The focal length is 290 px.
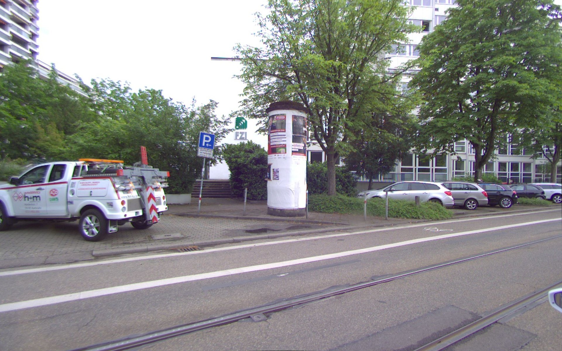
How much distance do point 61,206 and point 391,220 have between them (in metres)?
9.99

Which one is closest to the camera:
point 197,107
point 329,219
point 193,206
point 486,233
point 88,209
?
point 88,209

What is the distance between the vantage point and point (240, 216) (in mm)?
10480

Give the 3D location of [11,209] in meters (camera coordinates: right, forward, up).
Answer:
(-6.95, 7.38, -0.78)

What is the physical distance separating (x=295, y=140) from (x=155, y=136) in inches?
223

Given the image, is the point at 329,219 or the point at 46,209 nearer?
the point at 46,209

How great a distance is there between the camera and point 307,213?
11249mm

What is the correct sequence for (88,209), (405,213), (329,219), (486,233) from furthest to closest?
(405,213), (329,219), (486,233), (88,209)

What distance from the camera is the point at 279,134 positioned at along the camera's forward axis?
10.8 m

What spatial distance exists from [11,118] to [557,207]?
4286cm

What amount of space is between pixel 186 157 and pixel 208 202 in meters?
2.46

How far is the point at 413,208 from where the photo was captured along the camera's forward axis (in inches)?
469

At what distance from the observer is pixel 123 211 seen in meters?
6.74

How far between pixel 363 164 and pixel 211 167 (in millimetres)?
13706

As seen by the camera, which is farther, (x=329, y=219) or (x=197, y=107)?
(x=197, y=107)

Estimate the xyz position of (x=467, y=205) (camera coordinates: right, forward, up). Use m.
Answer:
(9.98, 15.57, -1.47)

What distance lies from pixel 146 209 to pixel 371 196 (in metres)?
9.51

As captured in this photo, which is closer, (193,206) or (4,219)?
(4,219)

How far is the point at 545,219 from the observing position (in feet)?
36.4

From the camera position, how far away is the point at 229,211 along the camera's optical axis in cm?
1129

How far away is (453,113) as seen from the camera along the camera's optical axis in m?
18.1

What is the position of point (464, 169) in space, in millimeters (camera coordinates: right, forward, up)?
(23504, 37393, 1017)

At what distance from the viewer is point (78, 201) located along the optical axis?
265 inches
